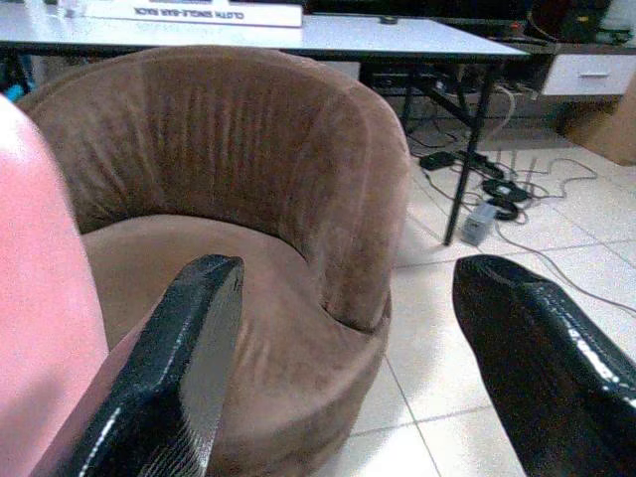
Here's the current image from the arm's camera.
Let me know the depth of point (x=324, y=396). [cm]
61.6 cm.
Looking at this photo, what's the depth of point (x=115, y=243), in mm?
829 mm.
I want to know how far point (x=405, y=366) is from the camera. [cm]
106.9 cm.
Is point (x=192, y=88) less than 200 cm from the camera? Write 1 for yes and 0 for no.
1
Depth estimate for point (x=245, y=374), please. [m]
0.603 m.
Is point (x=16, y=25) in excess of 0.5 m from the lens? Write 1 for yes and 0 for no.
1
